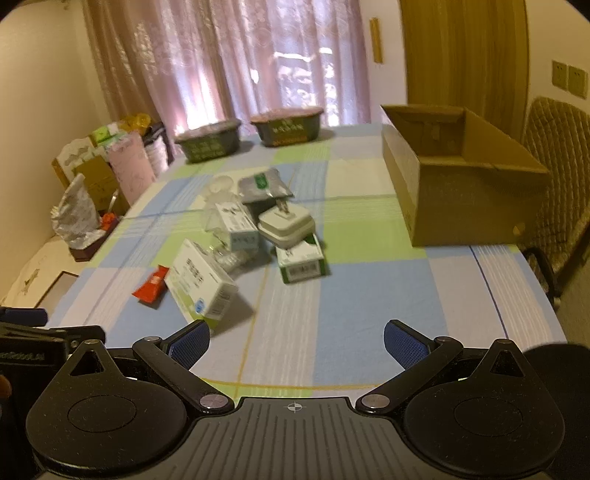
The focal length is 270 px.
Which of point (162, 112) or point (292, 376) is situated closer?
point (292, 376)

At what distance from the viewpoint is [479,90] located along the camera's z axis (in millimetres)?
646

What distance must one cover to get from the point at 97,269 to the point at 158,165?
1.34 m

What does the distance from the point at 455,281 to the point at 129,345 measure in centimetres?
43.3

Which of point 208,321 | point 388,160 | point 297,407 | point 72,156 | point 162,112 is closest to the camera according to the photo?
point 297,407

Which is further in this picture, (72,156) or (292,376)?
(72,156)

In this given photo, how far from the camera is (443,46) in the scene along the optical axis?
0.58 metres

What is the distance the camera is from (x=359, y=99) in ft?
4.76

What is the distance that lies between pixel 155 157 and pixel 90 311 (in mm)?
1438

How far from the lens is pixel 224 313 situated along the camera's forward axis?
32.8 centimetres

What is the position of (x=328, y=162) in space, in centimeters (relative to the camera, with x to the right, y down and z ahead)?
(7.5, -21.5, 61.3)

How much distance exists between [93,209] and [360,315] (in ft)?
4.37

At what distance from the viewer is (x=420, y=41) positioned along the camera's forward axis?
58.4cm

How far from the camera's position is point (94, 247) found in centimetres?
97.0

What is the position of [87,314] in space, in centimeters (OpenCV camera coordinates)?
(-34.3, 9.7, 35.3)

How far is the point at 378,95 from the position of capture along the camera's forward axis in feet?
3.77

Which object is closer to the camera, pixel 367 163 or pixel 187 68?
pixel 367 163

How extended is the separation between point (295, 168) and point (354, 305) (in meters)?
0.40

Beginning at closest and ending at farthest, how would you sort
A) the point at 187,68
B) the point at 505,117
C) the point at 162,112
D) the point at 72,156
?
the point at 505,117
the point at 72,156
the point at 187,68
the point at 162,112

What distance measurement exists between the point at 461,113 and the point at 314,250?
0.49 meters

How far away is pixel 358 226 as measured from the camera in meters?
0.42

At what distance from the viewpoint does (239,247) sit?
0.36 meters

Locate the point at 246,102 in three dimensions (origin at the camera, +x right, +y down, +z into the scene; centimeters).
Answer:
(-30.9, -95.4, 152.1)
